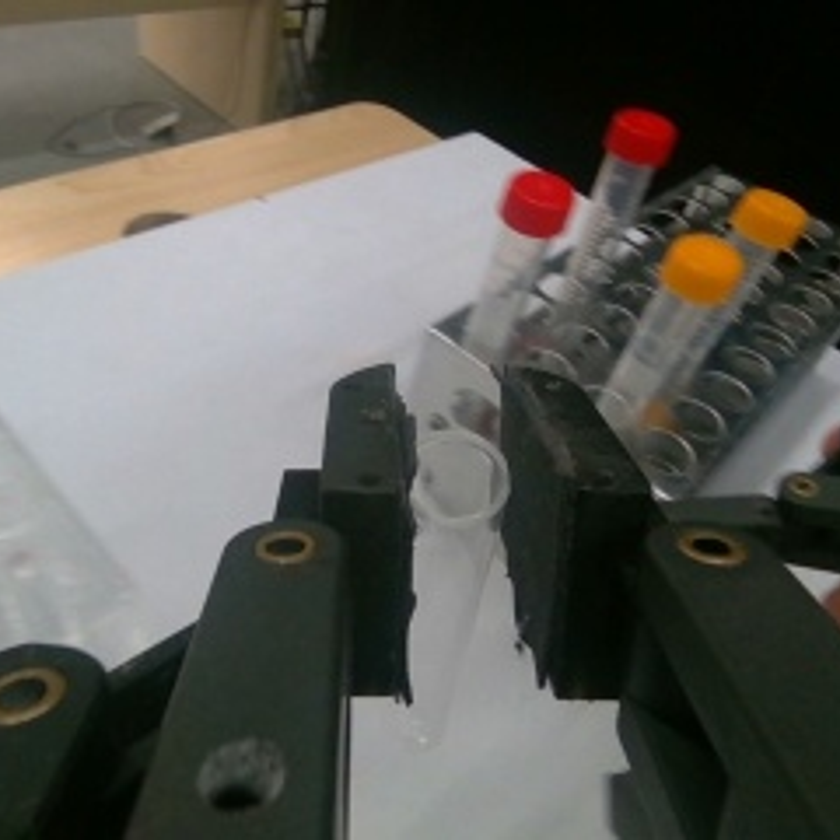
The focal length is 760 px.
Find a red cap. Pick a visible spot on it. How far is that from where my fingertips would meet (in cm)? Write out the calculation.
Where the fingertips would meet: at (438, 433), depth ≈ 11.2 cm
Red cap: at (537, 194), depth ≈ 22.0 cm
Ahead = object depth - fingertip depth = 22.0 - 11.2 = 10.8 cm
Right of the fingertips ≈ 3.8 cm
Down from the fingertips ≈ -6.7 cm
Distance = √(ahead² + right² + down²) = √(10.8² + 3.8² + (-6.7)²) = 13.3 cm
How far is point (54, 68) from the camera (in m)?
2.036
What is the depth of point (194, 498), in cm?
28.6
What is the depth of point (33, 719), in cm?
5.5
